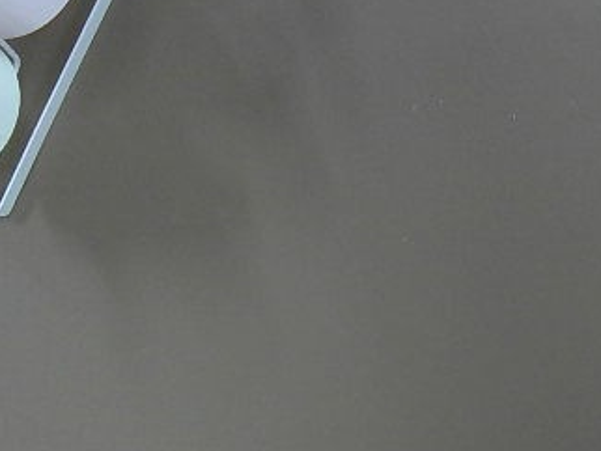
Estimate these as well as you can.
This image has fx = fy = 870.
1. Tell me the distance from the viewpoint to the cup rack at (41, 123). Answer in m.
0.503 meters.
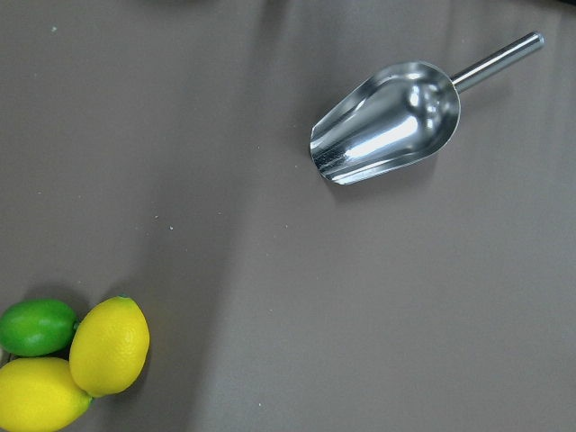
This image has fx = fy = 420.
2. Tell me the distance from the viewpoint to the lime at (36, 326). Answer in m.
0.377 meters.
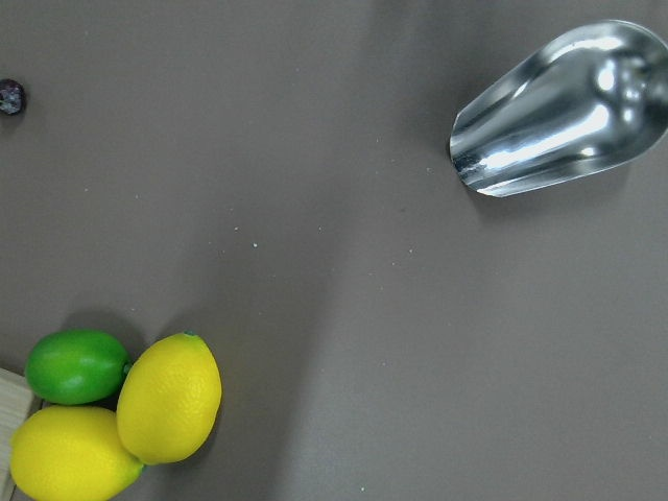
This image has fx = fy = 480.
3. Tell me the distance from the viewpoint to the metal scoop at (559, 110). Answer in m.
0.338 meters.
